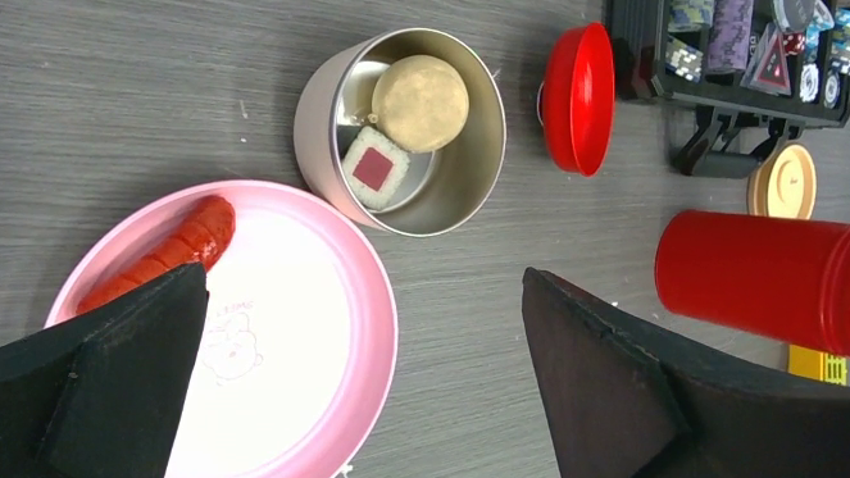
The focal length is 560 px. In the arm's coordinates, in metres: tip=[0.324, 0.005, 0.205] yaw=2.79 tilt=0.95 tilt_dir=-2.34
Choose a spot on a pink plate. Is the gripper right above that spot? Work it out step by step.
Pink plate: at (294, 365)
Where the gripper would land: (217, 233)
Error right in the image ≈ 0.052 m
Error up in the image ≈ -0.087 m
Image right, in the arm's axes = (cos(yaw), sin(yaw)) = (cos(2.79), sin(2.79)) = (-0.939, 0.344)
Image up, in the arm's axes = (-sin(yaw), cos(yaw)) = (-0.344, -0.939)
Move = error right × image right + error up × image up = 0.052 × (-0.939, 0.344) + (-0.087) × (-0.344, -0.939) = (-0.019, 0.100) m
Goal = tip + move = (0.324, 0.005) + (-0.019, 0.100) = (0.305, 0.105) m
Distance to move = √((-0.019)² + 0.100²) = 0.102 m
Lined up (within 0.02 m)? 0.102 ≥ 0.02, so no
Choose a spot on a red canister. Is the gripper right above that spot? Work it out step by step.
Red canister: at (796, 281)
Where the gripper would land: (217, 233)
Error right in the image ≈ 0.418 m
Error up in the image ≈ -0.050 m
Image right, in the arm's axes = (cos(yaw), sin(yaw)) = (cos(2.79), sin(2.79)) = (-0.939, 0.344)
Image up, in the arm's axes = (-sin(yaw), cos(yaw)) = (-0.344, -0.939)
Move = error right × image right + error up × image up = 0.418 × (-0.939, 0.344) + (-0.050) × (-0.344, -0.939) = (-0.375, 0.191) m
Goal = tip + move = (0.324, 0.005) + (-0.375, 0.191) = (-0.051, 0.196) m
Distance to move = √((-0.375)² + 0.191²) = 0.421 m
Lined up (within 0.02 m)? 0.421 ≥ 0.02, so no
